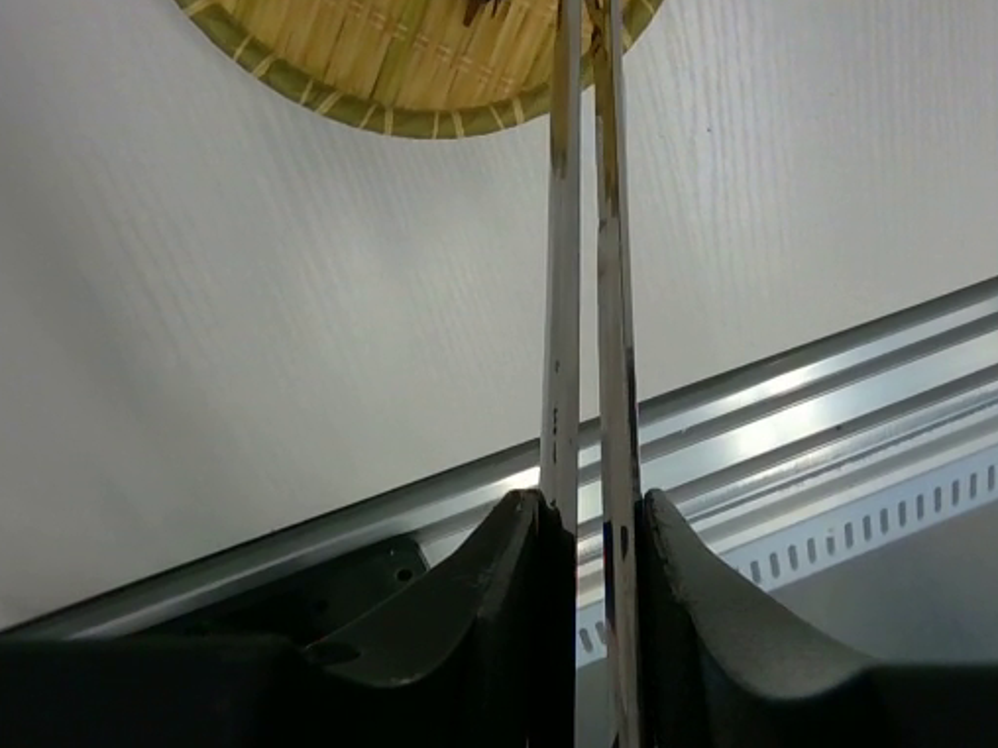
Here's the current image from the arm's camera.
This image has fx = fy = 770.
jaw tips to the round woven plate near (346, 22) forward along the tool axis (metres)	0.167
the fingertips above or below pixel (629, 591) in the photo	above
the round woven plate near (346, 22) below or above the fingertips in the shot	above
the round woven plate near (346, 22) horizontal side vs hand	left
